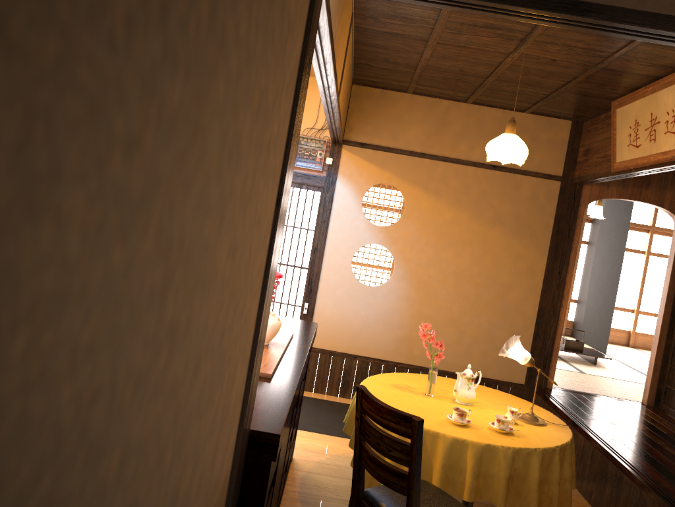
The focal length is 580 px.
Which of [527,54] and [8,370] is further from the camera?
[527,54]

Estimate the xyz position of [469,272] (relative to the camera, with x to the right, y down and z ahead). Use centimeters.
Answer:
(129, 35, 569)

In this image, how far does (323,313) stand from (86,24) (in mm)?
5352

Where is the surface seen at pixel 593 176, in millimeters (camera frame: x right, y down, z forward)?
(2256, -528, 5148)

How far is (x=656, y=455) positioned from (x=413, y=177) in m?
3.03

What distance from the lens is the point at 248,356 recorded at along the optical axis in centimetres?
172

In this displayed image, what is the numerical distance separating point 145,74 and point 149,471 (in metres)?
0.58

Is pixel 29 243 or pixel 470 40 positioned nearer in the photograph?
pixel 29 243

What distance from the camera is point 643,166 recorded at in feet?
13.9

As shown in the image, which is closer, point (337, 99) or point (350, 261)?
point (337, 99)

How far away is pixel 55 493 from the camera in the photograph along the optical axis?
549 millimetres

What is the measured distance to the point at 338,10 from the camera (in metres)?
2.67

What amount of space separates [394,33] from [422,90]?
1527 millimetres

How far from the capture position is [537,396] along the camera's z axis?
559 cm

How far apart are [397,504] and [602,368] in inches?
222

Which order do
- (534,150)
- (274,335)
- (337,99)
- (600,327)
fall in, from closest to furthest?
(274,335), (337,99), (534,150), (600,327)

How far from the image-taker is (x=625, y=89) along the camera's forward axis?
4405 mm

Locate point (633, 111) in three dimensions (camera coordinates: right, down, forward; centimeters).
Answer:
(223, -94, 440)

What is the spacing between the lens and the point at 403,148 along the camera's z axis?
568 cm

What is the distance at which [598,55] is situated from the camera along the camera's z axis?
149 inches

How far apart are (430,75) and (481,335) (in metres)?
2.52

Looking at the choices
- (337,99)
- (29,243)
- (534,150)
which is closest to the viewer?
(29,243)

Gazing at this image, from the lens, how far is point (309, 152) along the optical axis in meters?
5.68
